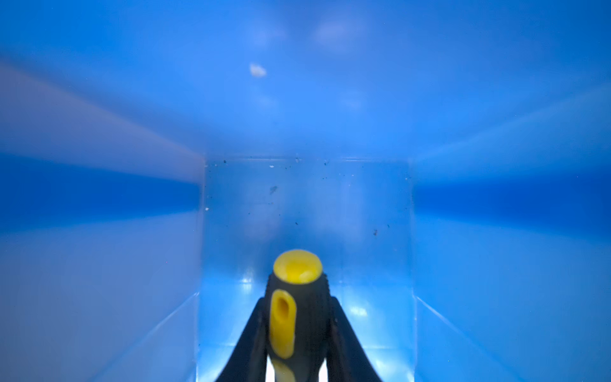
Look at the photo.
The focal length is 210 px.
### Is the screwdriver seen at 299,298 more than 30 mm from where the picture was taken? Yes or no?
yes

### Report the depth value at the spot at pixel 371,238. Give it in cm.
roughly 12.6 cm

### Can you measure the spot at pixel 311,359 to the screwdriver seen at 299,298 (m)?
roughly 0.016 m

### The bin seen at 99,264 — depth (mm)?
roughly 65 mm

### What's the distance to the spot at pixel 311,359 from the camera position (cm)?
roughly 6.5 cm

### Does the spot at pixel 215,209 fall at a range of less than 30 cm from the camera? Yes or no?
yes

